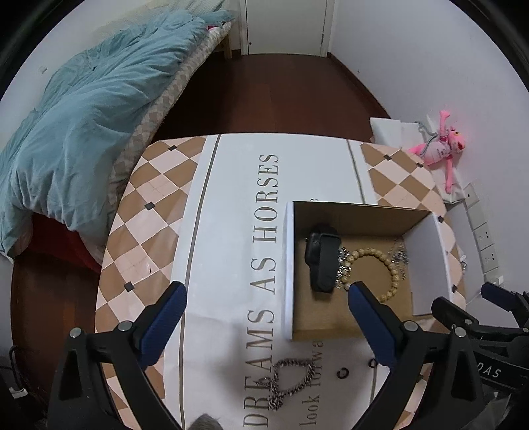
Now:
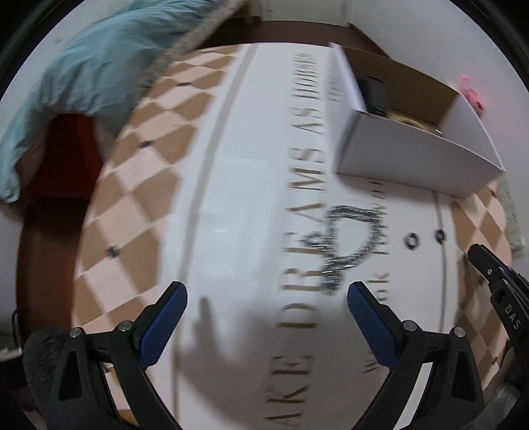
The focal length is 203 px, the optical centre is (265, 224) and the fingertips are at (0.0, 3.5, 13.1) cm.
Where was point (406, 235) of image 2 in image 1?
[338, 370]
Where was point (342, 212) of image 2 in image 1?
[284, 362]
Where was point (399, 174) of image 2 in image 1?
[336, 332]
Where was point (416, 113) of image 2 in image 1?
[379, 231]
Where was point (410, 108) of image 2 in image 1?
[373, 228]
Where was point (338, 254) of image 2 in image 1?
[280, 389]
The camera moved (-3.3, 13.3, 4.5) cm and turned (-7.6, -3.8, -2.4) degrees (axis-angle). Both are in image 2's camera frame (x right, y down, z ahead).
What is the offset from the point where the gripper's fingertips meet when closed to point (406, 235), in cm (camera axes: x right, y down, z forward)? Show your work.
Same point in image 1: (338, 370)
Lens distortion: too large to triangulate
Estimated depth ≈ 14.1 cm
Right of the camera ≈ 11.9 cm
Down from the camera ≈ 0.9 cm
Offset = (right, down, depth) − fingertips = (11.9, 0.9, 14.1) − (0.0, 3.5, 13.1) = (11.9, -2.6, 1.0) cm
Would the fingertips close on that exact spot? no
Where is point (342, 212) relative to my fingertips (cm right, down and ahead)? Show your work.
Same point in image 1: (284, 362)
Lens distortion: too large to triangulate
Estimated depth ≈ 15.1 cm
Right of the camera ≈ 6.1 cm
Down from the camera ≈ -0.9 cm
Offset = (right, down, depth) − fingertips = (6.1, -0.9, 15.1) − (0.0, 3.5, 13.1) = (6.1, -4.4, 2.0) cm
Would the fingertips close on that exact spot? no
